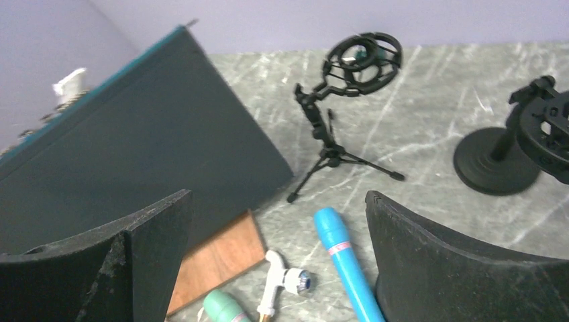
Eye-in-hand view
The approach depth from the fingertips to the dark board at column 159, row 135 is about twenty-one centimetres.
Compared with the jaws, the dark board at column 159, row 135 is off to the left.
With respect to the fingers, the blue microphone is located on the right.
The z-distance from the camera to the blue microphone is forty-four centimetres.
Horizontally, the tripod stand at column 335, row 155 is offset from the gripper to the right.
Along where the gripper points, the separation between its tips and the tripod stand at column 335, row 155 is twenty-three centimetres.
